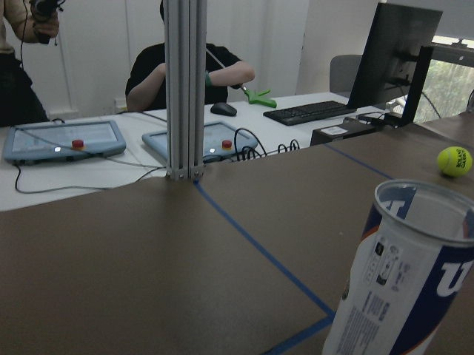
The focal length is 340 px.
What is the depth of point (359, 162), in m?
0.81
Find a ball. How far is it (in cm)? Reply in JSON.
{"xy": [455, 159], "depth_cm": 74.7}
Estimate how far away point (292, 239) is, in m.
0.53
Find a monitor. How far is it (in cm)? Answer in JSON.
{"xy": [402, 29], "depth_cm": 109.9}
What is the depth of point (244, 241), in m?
0.52
